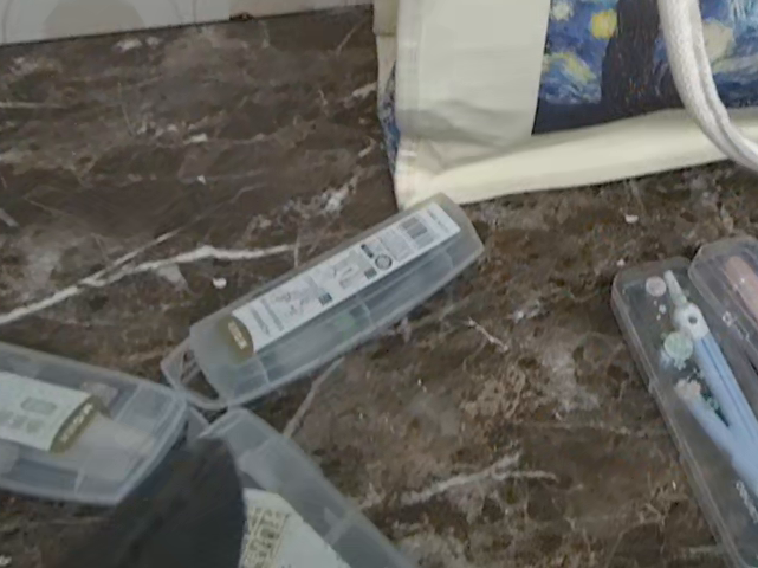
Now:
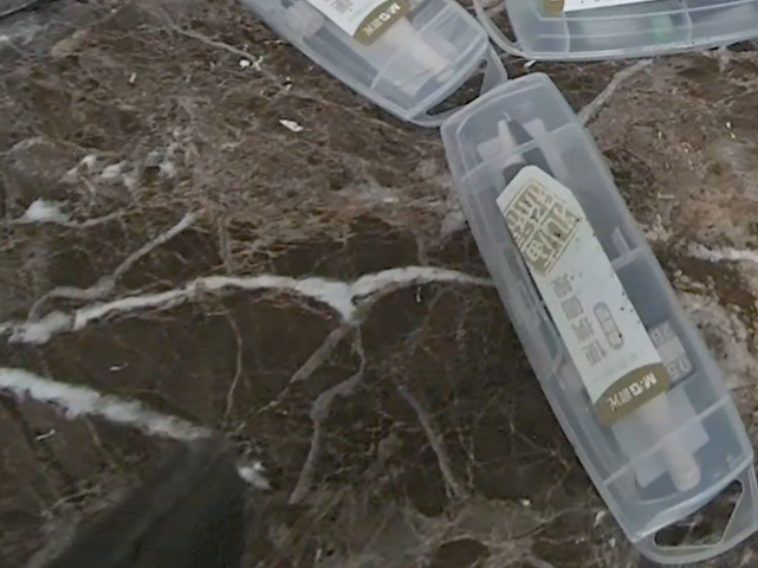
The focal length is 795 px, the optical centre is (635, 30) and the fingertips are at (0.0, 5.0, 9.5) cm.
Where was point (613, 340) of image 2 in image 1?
out of view
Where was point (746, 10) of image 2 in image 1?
[413, 279]
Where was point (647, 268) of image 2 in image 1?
[360, 530]
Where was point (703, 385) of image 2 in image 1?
out of view
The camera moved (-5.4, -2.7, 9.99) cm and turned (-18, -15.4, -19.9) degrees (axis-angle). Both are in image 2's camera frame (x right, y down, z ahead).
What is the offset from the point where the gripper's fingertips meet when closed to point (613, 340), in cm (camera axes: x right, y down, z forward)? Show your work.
Match in image 1: out of view, so can't triangulate
Depth by eye ≈ 22.3 cm
Right of the camera ≈ -0.6 cm
Down from the camera ≈ 8.1 cm
Offset = (right, down, depth) − fingertips = (-0.6, 8.1, 22.3) − (0.0, 5.0, 9.5) = (-0.6, 3.1, 12.8) cm
If I closed now, would that point be between the fingertips? no
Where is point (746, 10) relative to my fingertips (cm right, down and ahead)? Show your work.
Match in image 1: (413, 279)
Lens distortion: small
Without the rotation = (413, 279) rotated by (18, 15.4, 19.9) degrees = (610, -27)
Parallax in x = 610 − 746 = -136 px
Pixels from centre = 610 − 635 = -25 px
Depth = (focal length × move right − pixels from centre × move ahead) / parallax = (795 × (-5.4) − (-25) × 9.99) / (-136) = (-4293 − (-249.75)) / (-136) = -4043.25 / (-136) = 29.7 cm
Right of the camera = (x − centre x) × depth / focal length = (746 − 635) × 29.7 / 795 = 4.1 cm
Down from the camera = (y − centre y) × depth / focal length = (10 − 30) × 29.7 / 795 = -0.7 cm
Offset = (right, down, depth) − fingertips = (4.1, -0.7, 29.7) − (0.0, 5.0, 9.5) = (4.1, -5.7, 20.2) cm
If I closed now, would that point be between the fingertips? no
